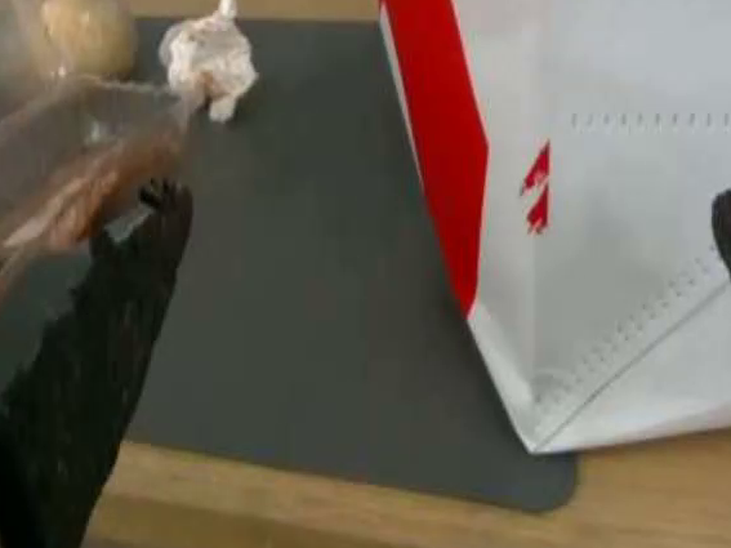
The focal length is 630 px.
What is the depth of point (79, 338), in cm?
8.7
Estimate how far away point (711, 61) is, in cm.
17.9
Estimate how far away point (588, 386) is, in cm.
21.4
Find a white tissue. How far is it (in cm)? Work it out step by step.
Location: (206, 53)
Endpoints: (166, 74), (250, 47)
Apparent span = sqrt((250 - 166)^2 + (74 - 47)^2) = 88 px
Physical span ≈ 6.0 cm
Depth = focal length * physical span / apparent span = 630 * 6.0 / 88 = 43.0 cm
